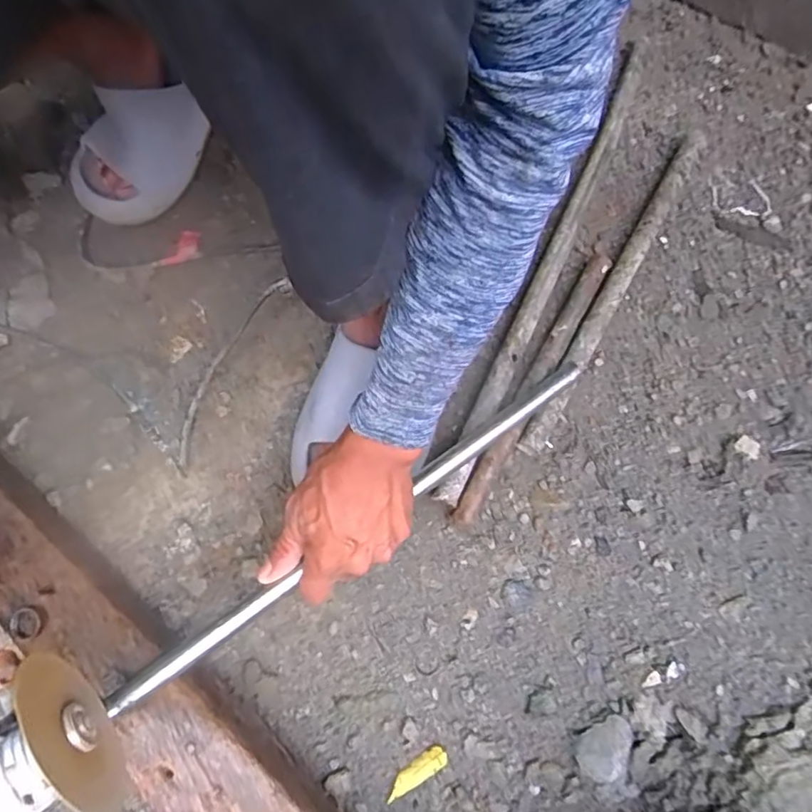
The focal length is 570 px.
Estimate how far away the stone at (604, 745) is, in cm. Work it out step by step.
Edge pixels: (610, 714), (609, 783)
Real size ≈ 5.5 cm
Apparent size = √((610 - 609)² + (783 - 714)²) = 69 px
Depth = focal length × real size / apparent size = 570 × 5.5 / 69 = 45.4 cm
